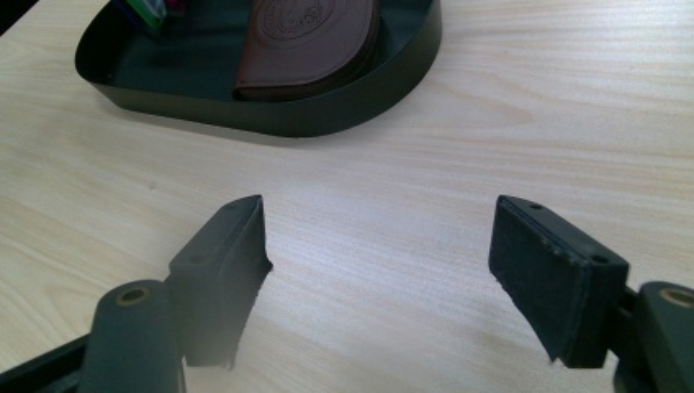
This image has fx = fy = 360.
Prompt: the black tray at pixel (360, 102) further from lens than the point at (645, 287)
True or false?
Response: True

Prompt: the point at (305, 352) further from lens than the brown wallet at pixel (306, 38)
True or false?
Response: False

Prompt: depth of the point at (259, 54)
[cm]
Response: 21.1 cm

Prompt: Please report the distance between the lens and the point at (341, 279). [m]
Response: 0.161 m

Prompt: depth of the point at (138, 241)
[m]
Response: 0.207 m

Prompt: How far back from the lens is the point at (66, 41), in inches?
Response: 14.7 in

